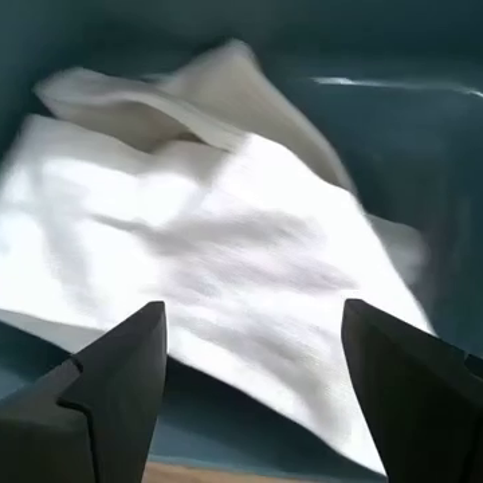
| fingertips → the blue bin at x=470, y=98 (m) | 0.163 |
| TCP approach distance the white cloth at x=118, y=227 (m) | 0.060 |
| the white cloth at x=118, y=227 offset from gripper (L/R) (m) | left 0.049 |
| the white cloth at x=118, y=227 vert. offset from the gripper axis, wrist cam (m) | up 0.004 |
